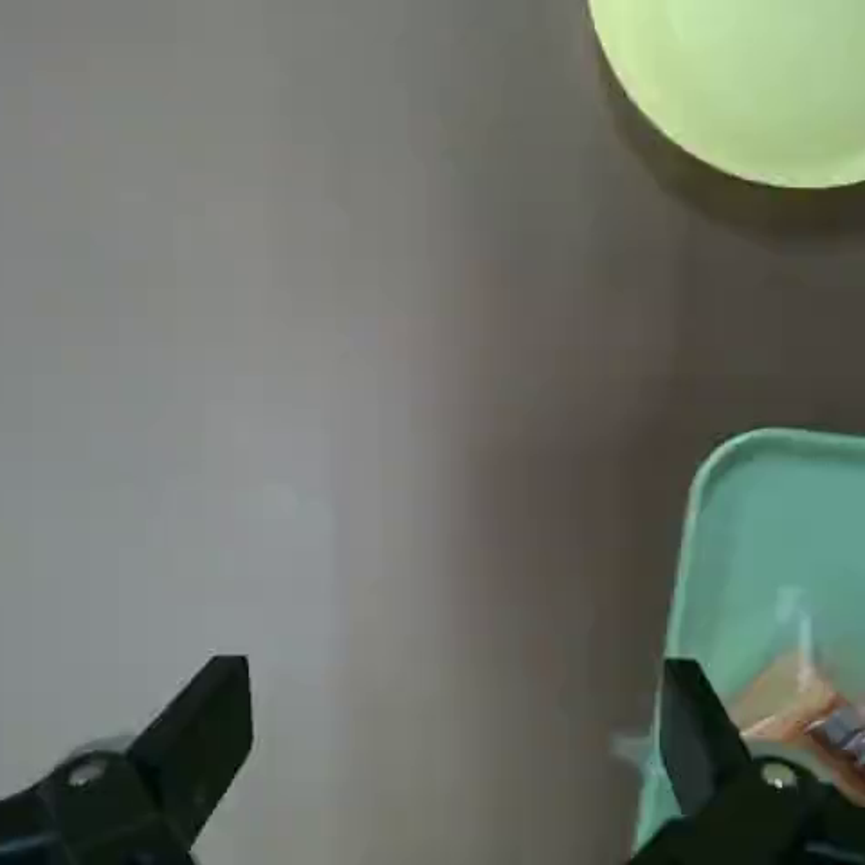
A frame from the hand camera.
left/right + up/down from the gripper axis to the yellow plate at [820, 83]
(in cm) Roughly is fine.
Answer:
Right: 14cm, up: 18cm.
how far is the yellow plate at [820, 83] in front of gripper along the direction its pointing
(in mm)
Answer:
167mm.
